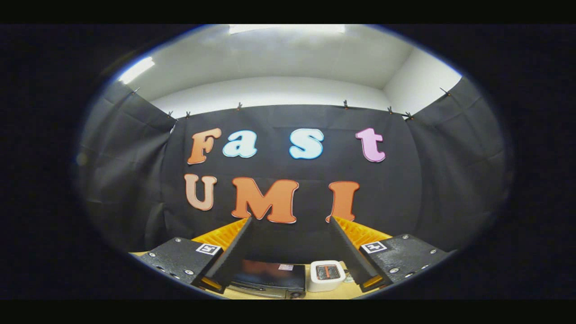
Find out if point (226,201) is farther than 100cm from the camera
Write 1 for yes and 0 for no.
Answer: 0
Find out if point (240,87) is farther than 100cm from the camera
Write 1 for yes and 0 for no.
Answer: 1
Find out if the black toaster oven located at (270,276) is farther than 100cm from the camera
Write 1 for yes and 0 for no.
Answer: 0
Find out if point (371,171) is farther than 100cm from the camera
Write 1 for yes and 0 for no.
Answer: 0
